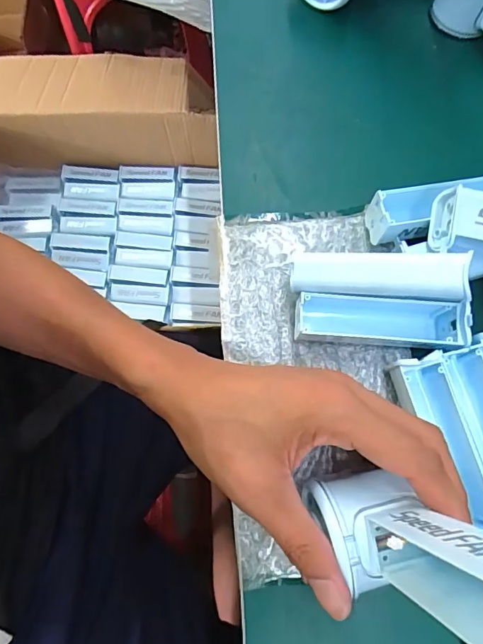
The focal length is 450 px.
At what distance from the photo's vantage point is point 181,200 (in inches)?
32.42

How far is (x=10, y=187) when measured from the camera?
2.771ft

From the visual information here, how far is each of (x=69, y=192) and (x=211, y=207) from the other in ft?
0.872

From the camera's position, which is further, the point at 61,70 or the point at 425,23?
the point at 61,70

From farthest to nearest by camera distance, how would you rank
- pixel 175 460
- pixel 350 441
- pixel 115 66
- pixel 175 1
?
pixel 115 66
pixel 175 1
pixel 175 460
pixel 350 441

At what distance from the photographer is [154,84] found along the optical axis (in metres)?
0.819

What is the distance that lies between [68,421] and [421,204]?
348 millimetres

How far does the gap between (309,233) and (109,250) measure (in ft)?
1.856

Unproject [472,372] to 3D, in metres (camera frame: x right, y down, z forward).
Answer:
(0.143, 0.031, 0.276)

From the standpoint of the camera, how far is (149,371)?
0.819ft

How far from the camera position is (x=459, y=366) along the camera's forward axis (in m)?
0.280

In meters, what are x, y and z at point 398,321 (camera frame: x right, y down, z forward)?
(0.104, 0.000, 0.294)

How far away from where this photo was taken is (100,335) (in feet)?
0.900

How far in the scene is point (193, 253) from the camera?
2.576 ft

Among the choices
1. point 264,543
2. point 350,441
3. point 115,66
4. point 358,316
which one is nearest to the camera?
point 350,441

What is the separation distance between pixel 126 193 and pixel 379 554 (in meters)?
0.764

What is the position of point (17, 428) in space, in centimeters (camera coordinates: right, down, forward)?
(-18.8, 8.9, 37.6)

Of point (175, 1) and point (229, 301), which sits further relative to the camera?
point (175, 1)

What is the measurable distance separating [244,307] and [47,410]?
219 millimetres

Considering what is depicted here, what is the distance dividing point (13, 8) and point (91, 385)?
1073 mm

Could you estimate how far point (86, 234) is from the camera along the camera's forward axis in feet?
2.624

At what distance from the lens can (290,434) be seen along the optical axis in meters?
0.212

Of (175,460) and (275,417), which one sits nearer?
(275,417)
